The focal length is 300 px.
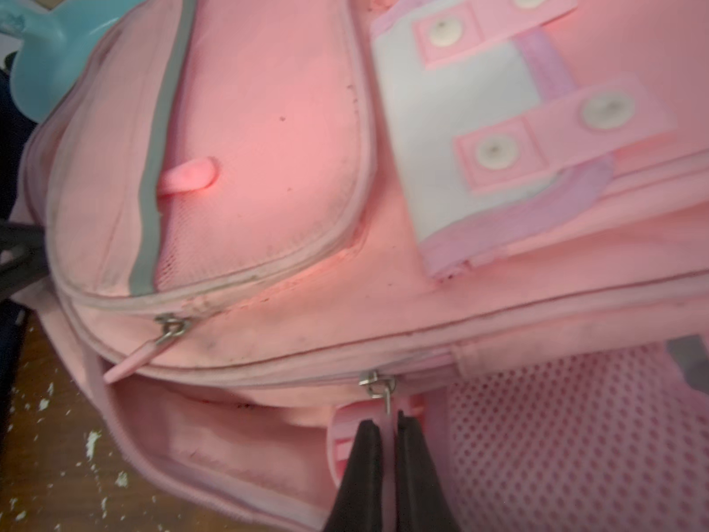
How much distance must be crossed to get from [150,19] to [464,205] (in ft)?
0.648

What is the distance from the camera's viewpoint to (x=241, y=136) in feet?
0.407

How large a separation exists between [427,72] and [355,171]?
44 mm

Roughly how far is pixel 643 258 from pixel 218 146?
0.146 meters

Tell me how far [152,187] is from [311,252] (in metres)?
0.073

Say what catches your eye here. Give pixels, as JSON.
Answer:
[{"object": "mesh back panel", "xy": [584, 437]}, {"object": "metal slider", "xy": [376, 383]}]

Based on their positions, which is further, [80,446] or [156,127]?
[80,446]

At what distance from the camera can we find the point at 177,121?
0.441 feet

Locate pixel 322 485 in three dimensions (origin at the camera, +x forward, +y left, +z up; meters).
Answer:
(0.120, 0.012, -0.082)

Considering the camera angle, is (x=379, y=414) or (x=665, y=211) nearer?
(x=665, y=211)

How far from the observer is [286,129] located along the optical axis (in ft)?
0.391

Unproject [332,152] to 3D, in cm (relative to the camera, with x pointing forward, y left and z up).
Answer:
(10.9, 0.8, 3.8)

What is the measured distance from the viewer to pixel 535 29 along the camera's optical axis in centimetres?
9.9

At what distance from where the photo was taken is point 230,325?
0.368 ft

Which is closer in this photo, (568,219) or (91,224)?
(568,219)

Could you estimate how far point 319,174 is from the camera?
10.8cm

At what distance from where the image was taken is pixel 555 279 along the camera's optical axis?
8.0 cm

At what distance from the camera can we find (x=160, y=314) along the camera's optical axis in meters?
0.111
